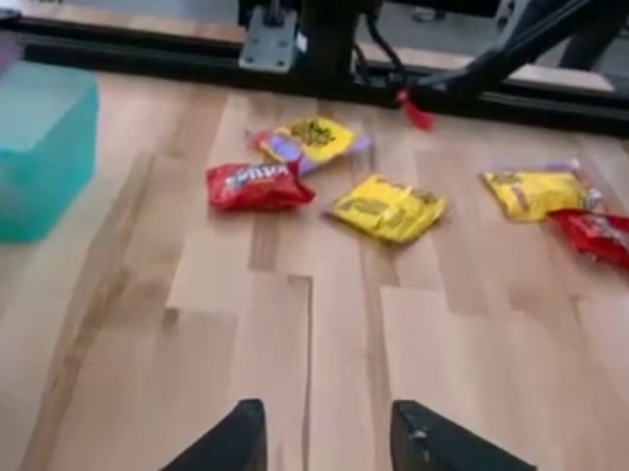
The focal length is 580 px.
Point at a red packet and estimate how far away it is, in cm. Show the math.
Location: (247, 187)
Endpoints: (208, 188), (304, 185)
Size in pixels = √((304 - 208)² + (188 - 185)²) = 96 px
True size ≈ 7.1 cm
Distance from the camera = focal length · true size / size in pixels = 580 · 7.1 / 96 = 42.9 cm
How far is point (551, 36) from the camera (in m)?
0.53
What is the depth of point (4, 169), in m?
0.33
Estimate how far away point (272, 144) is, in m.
0.48
